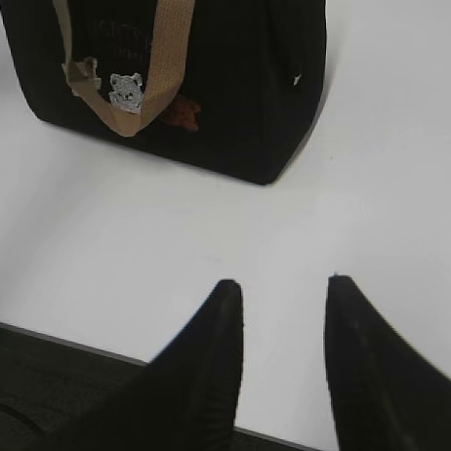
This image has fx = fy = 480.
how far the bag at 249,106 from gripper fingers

The gap is 10.8 inches.

